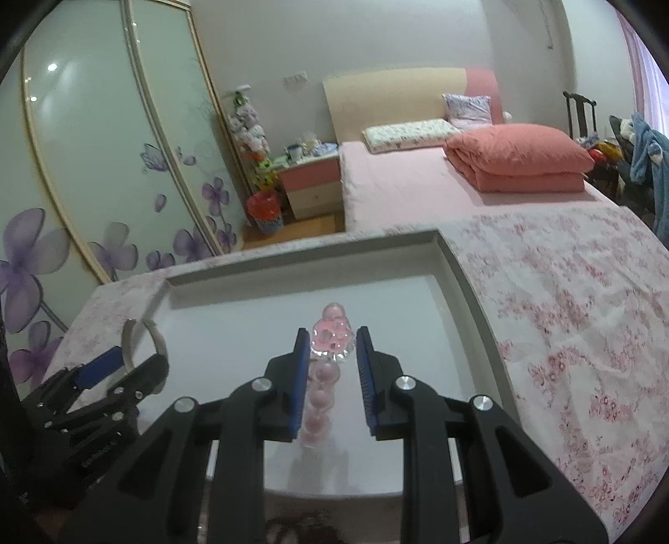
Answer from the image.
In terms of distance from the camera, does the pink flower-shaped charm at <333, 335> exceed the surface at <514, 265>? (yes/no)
no
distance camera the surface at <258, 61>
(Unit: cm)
147.5 cm
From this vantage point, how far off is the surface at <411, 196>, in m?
1.015 m
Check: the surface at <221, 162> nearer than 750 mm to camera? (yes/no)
no
